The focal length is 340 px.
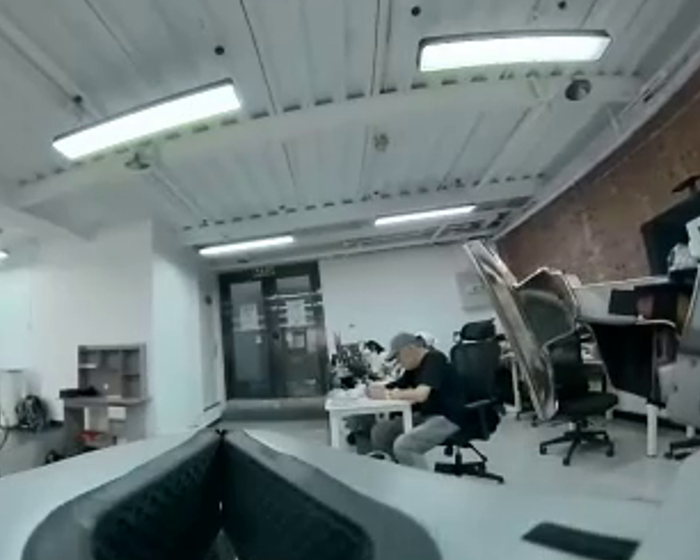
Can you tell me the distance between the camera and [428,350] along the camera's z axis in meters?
2.60

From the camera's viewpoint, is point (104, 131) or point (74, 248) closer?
point (104, 131)

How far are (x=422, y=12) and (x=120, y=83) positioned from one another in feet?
6.35

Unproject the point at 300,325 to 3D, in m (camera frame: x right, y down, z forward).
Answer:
(-0.756, 0.736, 5.527)

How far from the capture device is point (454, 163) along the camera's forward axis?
395.8cm

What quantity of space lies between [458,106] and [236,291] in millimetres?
4344

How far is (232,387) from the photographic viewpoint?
5305mm

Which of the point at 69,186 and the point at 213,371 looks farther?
the point at 213,371

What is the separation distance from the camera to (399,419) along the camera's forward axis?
2.62 m

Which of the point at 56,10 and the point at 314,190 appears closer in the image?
the point at 56,10

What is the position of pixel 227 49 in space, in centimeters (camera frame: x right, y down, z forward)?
(-63.2, -139.1, 171.8)

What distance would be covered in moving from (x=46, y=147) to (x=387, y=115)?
2.76 meters

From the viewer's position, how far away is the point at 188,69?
1767 millimetres

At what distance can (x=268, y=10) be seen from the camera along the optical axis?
1547 millimetres

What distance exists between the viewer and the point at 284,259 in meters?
5.56

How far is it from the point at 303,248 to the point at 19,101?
14.399 feet

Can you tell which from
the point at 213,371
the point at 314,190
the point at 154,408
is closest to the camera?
the point at 154,408

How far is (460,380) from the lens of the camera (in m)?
2.58

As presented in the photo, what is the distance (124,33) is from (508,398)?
583.9cm

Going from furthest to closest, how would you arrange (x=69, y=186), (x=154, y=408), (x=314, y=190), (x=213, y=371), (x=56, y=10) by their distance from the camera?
1. (x=213, y=371)
2. (x=314, y=190)
3. (x=154, y=408)
4. (x=69, y=186)
5. (x=56, y=10)

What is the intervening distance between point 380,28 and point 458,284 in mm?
4420

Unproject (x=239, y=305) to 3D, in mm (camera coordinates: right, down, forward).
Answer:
(-1803, 437, 5541)

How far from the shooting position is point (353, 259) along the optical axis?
576.6 cm
